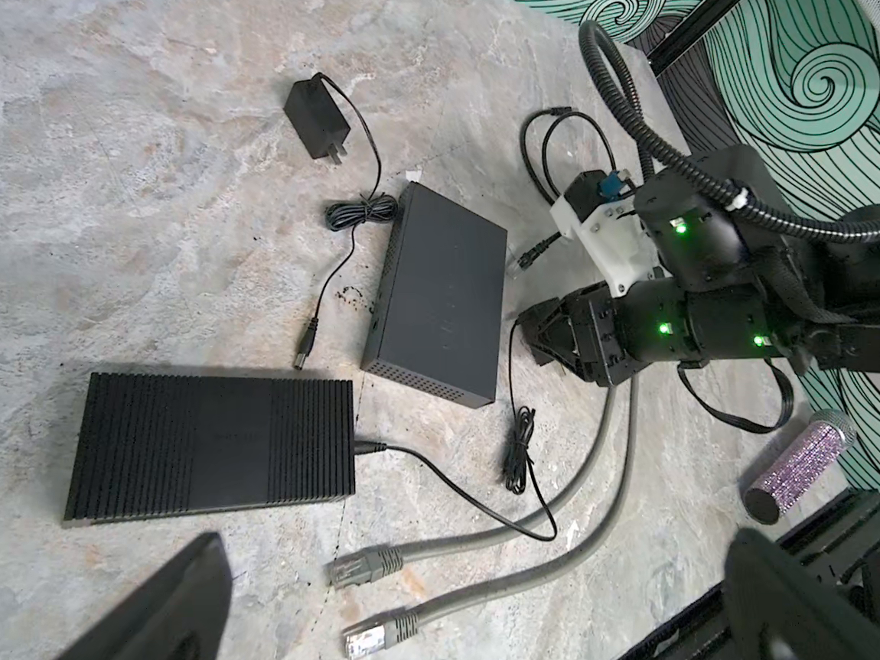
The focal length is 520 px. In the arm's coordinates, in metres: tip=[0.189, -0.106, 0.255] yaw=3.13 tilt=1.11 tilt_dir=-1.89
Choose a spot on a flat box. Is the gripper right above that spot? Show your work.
Flat box: pixel (211, 449)
Going straight down, the gripper lands at: (224, 591)
Offset right in the image: about -0.026 m
Offset up in the image: about 0.061 m
Image right, in the arm's axes = (cos(yaw), sin(yaw)) = (cos(3.13), sin(3.13)) = (-1.000, 0.012)
Image up, in the arm's axes = (-sin(yaw), cos(yaw)) = (-0.012, -1.000)
Move = offset right * image right + offset up * image up = -0.026 * (-1.000, 0.012) + 0.061 * (-0.012, -1.000) = (0.025, -0.061) m
New position = tip + move = (0.189, -0.106) + (0.025, -0.061) = (0.214, -0.167) m
Length of the move = sqrt(0.025^2 + (-0.061)^2) = 0.066 m
Lined up (within 0.02 m)? 0.066 >= 0.02, so no
